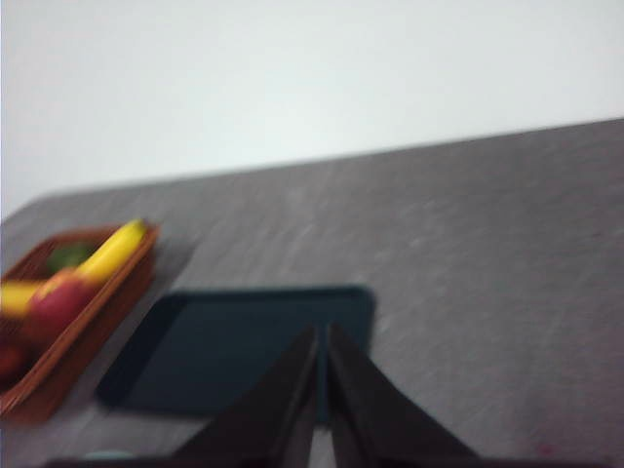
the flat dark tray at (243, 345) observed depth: 45 centimetres
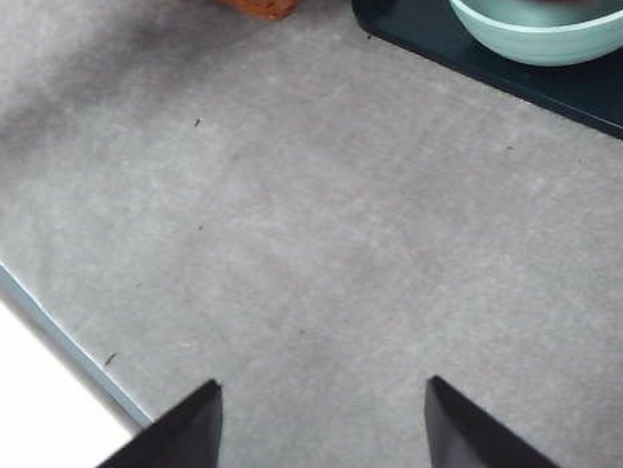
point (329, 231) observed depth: 33 centimetres
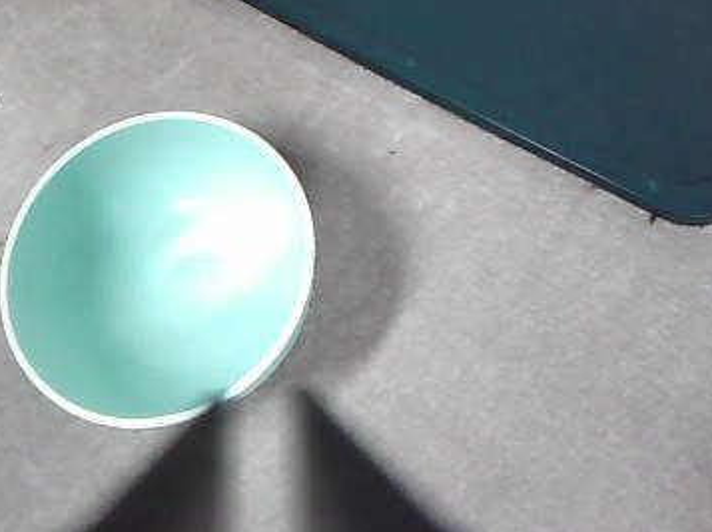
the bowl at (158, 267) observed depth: 37 centimetres
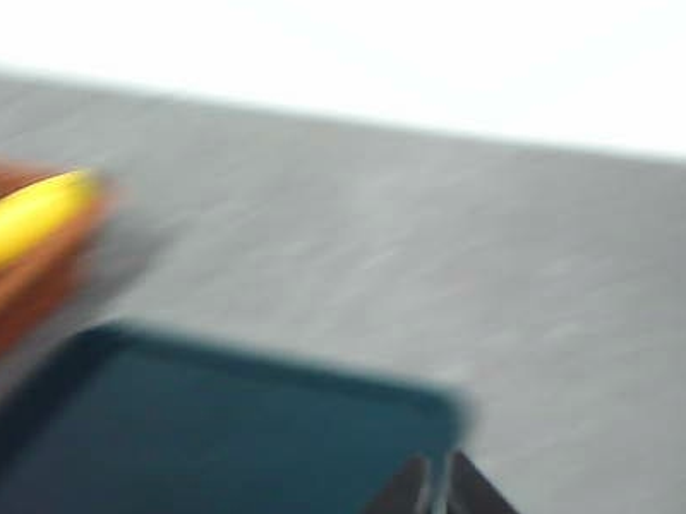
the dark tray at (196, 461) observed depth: 44 centimetres
